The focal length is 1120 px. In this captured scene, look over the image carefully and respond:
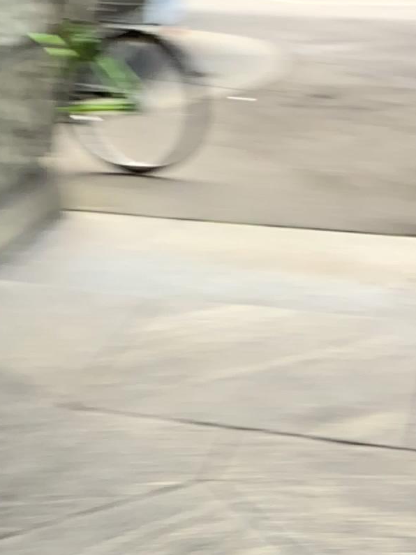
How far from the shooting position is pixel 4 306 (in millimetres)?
3917

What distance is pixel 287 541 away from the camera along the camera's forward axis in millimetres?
2534

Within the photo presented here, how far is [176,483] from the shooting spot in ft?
9.11

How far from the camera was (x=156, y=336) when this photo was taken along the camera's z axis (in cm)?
366

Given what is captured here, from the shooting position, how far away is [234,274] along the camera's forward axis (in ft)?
14.0

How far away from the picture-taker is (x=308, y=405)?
319 cm
